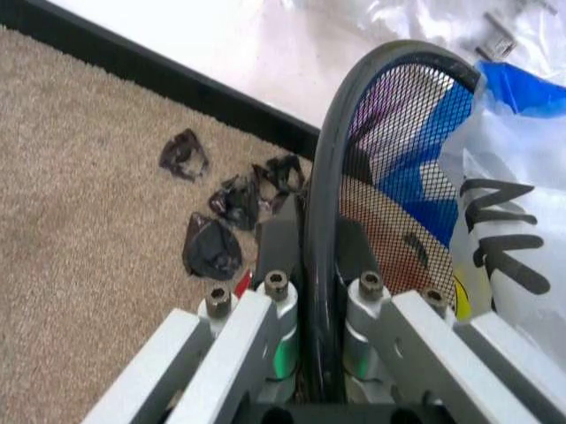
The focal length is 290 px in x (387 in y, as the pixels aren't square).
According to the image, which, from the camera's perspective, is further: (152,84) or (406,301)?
(152,84)

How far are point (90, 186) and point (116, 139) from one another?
0.197 ft

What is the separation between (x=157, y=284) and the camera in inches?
12.66

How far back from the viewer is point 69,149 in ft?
1.106

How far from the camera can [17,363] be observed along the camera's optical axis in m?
0.252

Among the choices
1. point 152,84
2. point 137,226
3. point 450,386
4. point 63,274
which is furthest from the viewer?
point 152,84

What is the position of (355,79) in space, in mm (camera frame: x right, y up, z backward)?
(33, 45, -130)

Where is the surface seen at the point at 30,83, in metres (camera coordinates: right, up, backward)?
(-0.309, 0.119, -0.349)

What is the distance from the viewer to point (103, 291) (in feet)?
0.977

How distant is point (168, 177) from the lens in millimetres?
373

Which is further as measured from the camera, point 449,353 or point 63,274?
point 63,274

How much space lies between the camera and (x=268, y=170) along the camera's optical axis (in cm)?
44.2

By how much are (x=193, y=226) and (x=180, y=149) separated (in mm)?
90

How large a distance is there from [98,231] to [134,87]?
0.562ft

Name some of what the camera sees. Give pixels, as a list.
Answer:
- bag (522, 222)

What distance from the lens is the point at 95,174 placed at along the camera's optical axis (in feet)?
1.112

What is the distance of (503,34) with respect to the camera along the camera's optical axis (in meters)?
0.289

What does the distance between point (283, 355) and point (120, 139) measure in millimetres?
363
